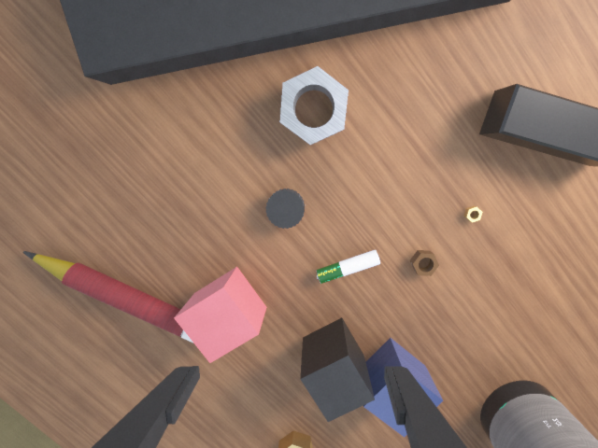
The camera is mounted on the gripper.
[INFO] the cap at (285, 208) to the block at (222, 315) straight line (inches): 3
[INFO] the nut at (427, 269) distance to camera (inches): 9
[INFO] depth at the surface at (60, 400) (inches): 11
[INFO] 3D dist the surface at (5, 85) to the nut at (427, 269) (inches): 12
